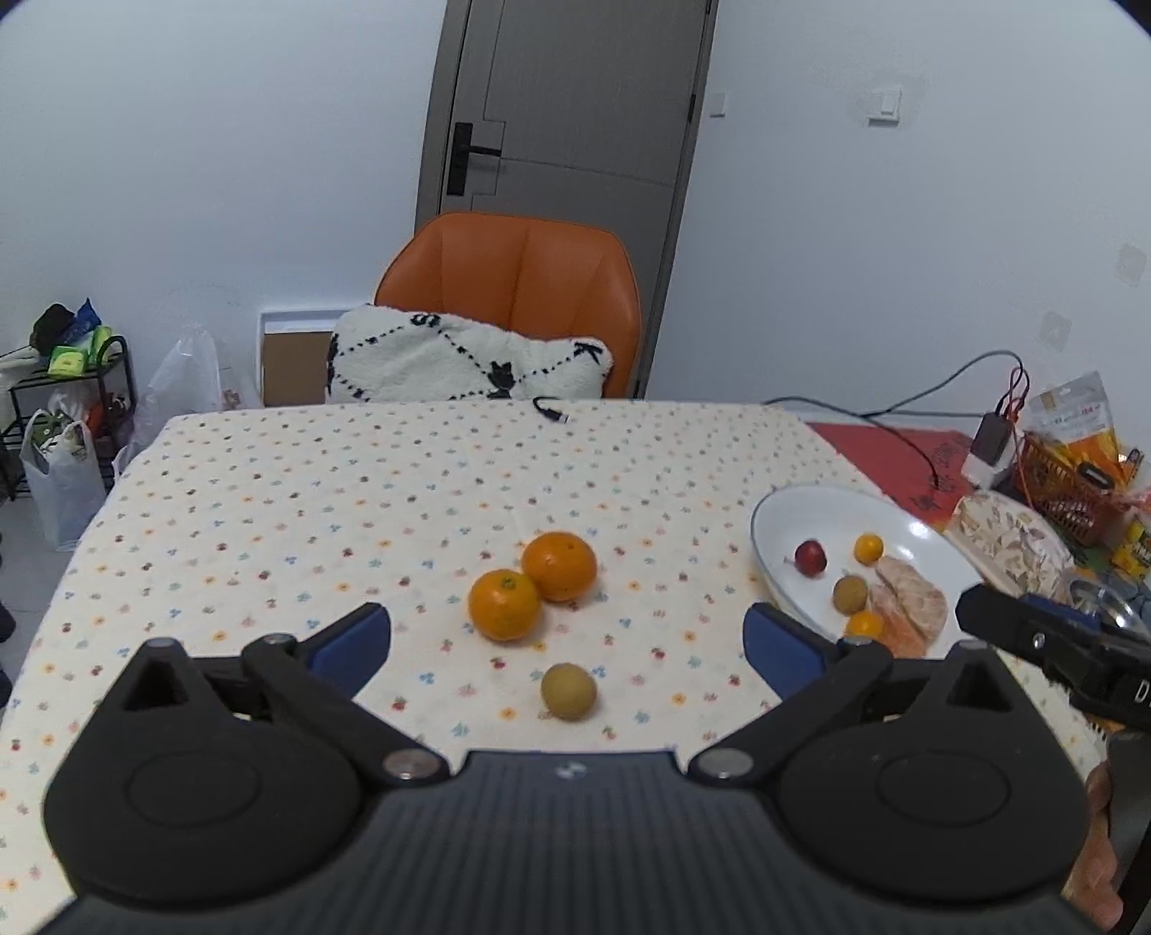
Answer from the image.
For a two-finger grasp, how wide is the small brown-green fruit seen at 569,691 (millimetres)? around 27 millimeters
Can you tell me which is farther away, the white cushion seen at 468,360 or the small brown-green fruit seen at 569,691? the white cushion
Distance from the small brown-green fruit seen at 569,691 to the white cushion seen at 468,360 (millimetres)? around 703 millimeters
Estimate the distance from the camera to the orange chair seen at 519,288. (in millimetres) around 959 millimeters
